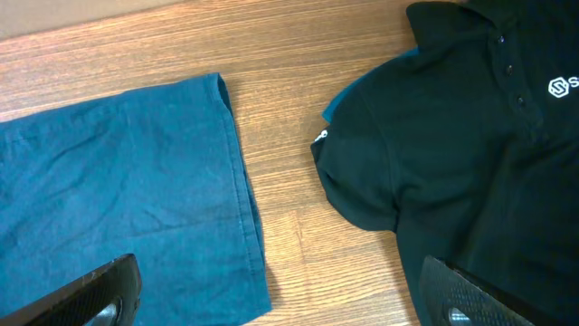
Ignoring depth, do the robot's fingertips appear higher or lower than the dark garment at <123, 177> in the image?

lower

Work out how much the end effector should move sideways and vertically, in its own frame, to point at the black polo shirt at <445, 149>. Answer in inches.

6.5 right and 1.7 down

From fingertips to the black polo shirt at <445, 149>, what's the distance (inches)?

10.7

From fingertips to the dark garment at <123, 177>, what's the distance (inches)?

11.2

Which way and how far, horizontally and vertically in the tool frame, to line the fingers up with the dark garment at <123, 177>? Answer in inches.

7.0 left and 3.0 down

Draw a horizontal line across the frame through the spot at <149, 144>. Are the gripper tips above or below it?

below

